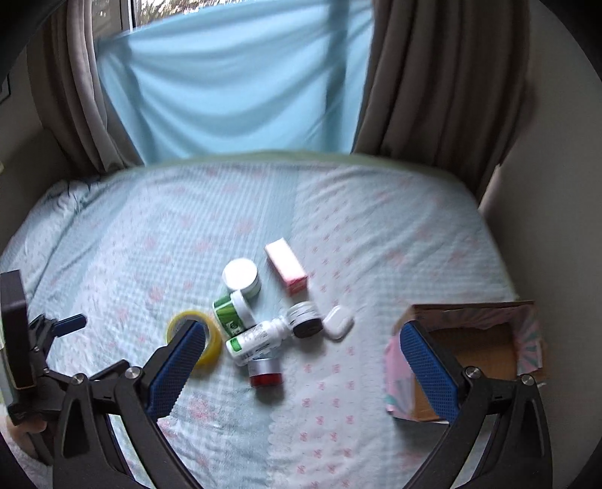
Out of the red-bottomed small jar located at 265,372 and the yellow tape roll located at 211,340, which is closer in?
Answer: red-bottomed small jar
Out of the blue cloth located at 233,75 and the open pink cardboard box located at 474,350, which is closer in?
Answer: open pink cardboard box
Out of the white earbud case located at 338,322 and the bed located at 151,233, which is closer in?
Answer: white earbud case
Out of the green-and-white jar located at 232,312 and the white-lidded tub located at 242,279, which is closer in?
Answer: green-and-white jar
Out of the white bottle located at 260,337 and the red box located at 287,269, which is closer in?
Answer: white bottle
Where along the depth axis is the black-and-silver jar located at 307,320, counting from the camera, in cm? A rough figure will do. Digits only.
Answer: 35
